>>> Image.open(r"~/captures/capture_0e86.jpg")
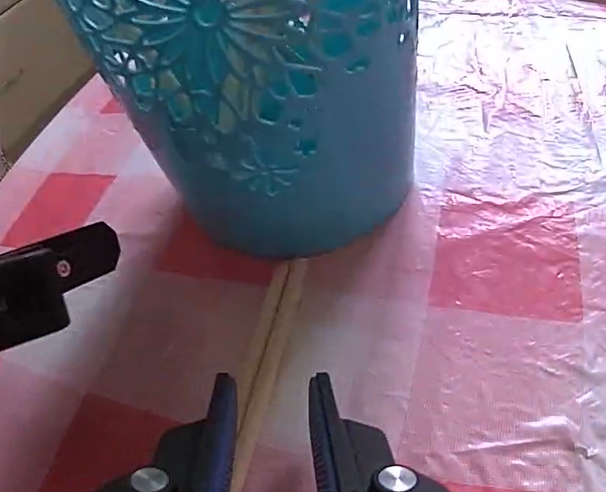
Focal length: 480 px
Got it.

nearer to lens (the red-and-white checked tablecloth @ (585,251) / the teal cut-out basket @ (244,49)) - The teal cut-out basket
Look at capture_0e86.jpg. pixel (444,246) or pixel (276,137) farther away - Pixel (444,246)
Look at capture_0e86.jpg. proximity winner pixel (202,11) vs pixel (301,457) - Pixel (202,11)
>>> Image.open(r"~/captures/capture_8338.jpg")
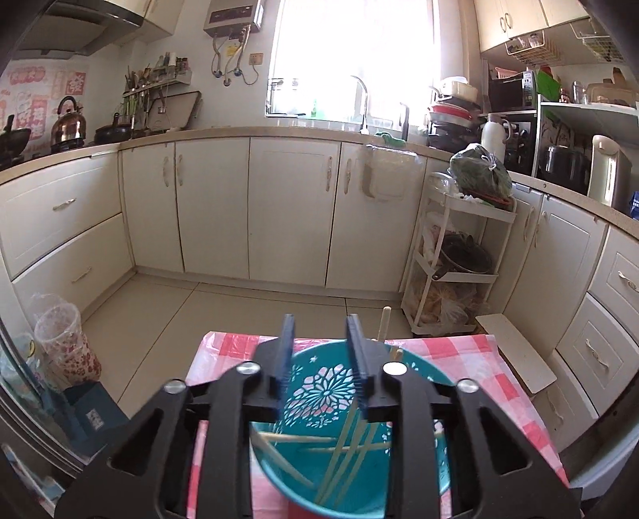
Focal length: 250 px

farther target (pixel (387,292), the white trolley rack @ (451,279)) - Pixel (387,292)
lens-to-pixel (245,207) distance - 101.9 cm
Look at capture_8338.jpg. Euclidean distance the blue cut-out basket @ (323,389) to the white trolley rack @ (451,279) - 85.3 cm
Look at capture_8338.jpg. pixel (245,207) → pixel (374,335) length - 78.6 cm
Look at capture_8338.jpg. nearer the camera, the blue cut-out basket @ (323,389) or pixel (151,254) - The blue cut-out basket @ (323,389)
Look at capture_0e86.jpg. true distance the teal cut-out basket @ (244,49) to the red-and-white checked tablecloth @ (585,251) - 13.6 cm
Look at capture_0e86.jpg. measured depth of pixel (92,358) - 16.5 cm
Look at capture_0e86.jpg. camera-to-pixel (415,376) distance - 14.0 cm
